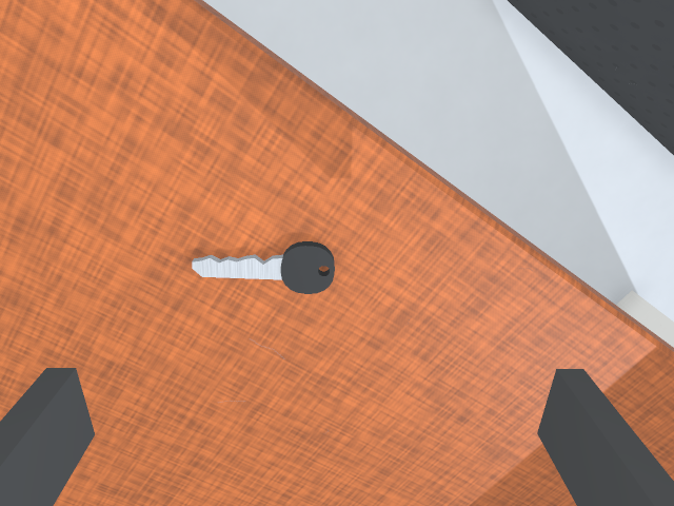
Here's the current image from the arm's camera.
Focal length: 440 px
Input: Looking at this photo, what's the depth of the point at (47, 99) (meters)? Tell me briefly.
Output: It's roughly 0.127 m from the lens.
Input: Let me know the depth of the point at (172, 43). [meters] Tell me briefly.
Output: Somewhere near 0.123 m.
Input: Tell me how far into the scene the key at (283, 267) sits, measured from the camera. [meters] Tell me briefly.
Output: Maybe 0.149 m.
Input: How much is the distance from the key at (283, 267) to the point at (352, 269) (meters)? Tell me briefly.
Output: 0.024 m
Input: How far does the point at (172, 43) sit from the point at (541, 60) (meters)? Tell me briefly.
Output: That's roughly 0.718 m.
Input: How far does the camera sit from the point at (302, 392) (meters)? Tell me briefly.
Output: Approximately 0.177 m.
